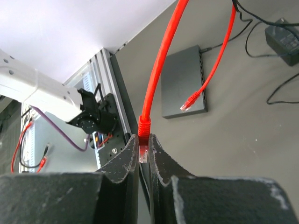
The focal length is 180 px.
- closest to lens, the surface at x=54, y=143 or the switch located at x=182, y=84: the switch located at x=182, y=84
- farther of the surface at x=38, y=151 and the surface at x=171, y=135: the surface at x=38, y=151
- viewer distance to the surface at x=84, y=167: 556 mm
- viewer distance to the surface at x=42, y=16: 534 mm
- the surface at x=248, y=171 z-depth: 321 mm
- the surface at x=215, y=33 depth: 429 mm
